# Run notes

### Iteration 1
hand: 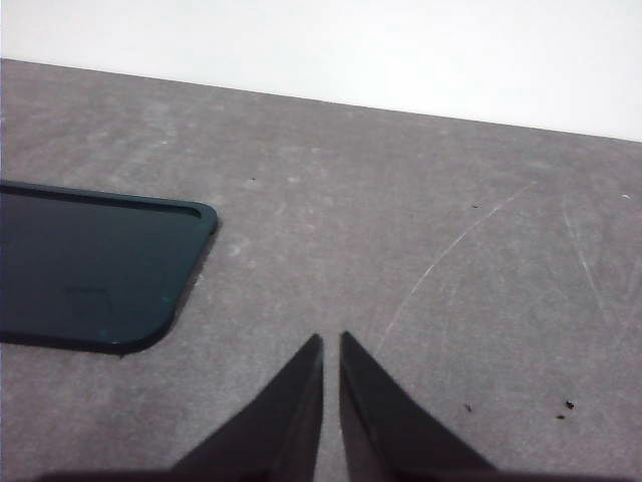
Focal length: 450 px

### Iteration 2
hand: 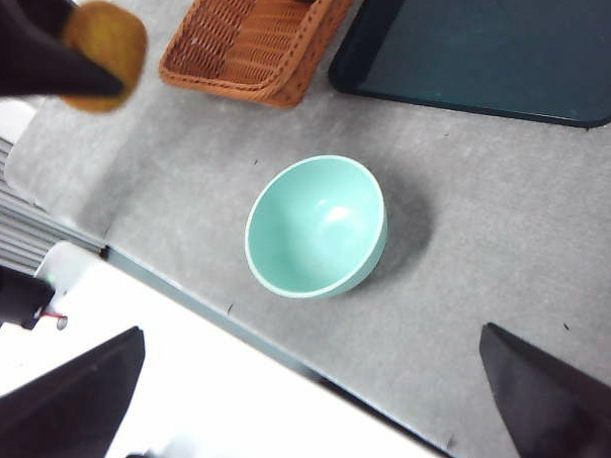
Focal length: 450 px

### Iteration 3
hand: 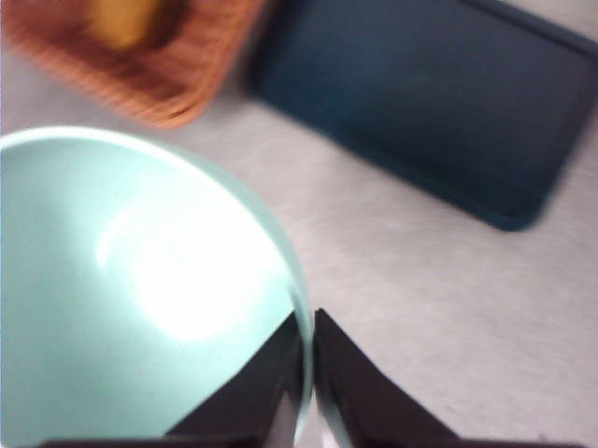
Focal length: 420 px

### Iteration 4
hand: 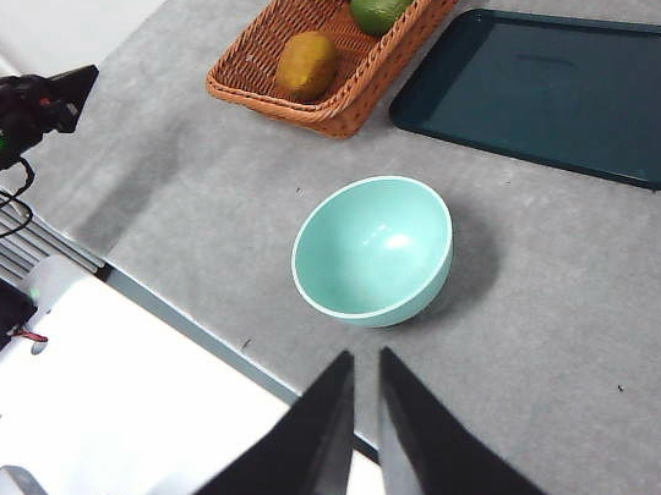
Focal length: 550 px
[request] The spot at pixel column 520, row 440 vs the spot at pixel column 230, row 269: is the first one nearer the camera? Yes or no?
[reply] yes
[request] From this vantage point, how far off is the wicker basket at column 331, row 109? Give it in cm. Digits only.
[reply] 47.9
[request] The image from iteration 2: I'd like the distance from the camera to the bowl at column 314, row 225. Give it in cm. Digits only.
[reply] 40.8
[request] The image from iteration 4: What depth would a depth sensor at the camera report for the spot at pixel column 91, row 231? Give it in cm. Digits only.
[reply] 61.5
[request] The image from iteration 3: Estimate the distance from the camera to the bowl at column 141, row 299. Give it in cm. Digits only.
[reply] 16.7
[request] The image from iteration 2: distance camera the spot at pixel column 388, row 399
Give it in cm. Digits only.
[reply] 33.0
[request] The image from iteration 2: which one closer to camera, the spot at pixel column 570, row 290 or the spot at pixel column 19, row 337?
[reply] spot at pixel column 570, row 290
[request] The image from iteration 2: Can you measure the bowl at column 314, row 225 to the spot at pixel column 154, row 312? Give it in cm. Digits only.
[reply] 19.4
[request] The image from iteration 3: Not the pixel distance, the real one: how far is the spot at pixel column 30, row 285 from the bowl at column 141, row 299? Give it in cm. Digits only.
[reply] 3.8
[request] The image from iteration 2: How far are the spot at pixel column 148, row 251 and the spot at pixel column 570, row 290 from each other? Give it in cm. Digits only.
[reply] 40.4
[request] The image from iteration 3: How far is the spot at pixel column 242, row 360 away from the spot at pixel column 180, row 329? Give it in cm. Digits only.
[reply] 2.9
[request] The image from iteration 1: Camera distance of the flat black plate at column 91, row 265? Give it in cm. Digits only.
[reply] 31.1
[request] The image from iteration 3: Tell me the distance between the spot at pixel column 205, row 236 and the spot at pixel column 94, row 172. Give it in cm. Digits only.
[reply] 4.3
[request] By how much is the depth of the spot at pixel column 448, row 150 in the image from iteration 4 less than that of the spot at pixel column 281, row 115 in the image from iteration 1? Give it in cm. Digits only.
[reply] 13.4
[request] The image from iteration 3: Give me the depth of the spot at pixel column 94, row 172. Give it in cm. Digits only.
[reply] 13.7
